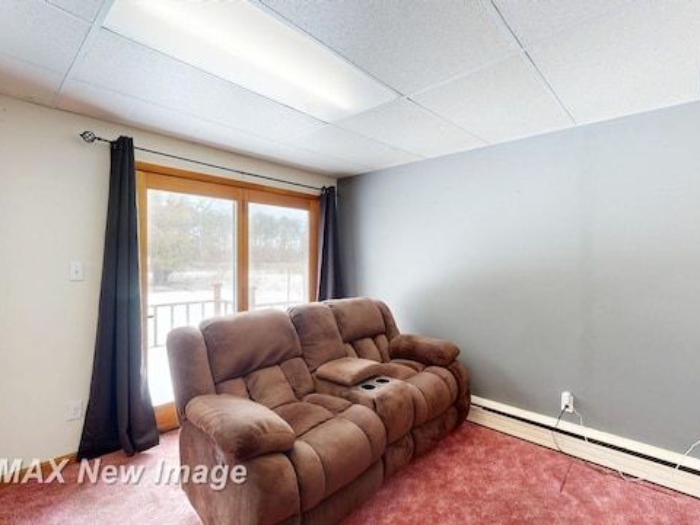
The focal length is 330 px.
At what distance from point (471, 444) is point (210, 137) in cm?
306

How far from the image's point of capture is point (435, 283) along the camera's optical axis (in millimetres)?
3115

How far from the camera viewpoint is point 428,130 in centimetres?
243

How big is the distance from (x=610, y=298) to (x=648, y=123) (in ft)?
3.76

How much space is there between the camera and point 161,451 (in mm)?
2412

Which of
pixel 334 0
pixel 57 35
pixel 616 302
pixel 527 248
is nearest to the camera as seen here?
pixel 334 0

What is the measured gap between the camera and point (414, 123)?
7.57 ft

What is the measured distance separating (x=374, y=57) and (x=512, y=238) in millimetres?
1766

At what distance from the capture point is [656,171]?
1.99 m

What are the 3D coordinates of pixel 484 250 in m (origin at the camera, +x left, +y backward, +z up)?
(-1.16, -2.77, 0.11)

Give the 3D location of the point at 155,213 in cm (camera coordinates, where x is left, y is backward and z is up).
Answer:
(150, -268, 38)

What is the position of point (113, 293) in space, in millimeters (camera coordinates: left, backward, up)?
(1593, -2350, -210)

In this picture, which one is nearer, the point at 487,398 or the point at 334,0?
the point at 334,0

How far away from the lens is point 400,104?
2025 mm

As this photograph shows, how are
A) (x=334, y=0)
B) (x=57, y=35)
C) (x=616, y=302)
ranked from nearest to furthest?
(x=334, y=0)
(x=57, y=35)
(x=616, y=302)

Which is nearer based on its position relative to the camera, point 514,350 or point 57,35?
point 57,35

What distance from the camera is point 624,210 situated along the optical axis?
210 centimetres

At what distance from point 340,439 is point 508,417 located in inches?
65.1

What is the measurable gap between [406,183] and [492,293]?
1.37m

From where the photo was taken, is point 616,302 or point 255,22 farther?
point 616,302

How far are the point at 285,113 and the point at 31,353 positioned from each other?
217 cm

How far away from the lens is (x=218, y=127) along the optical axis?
248 cm

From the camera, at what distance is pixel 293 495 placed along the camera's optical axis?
4.57 feet
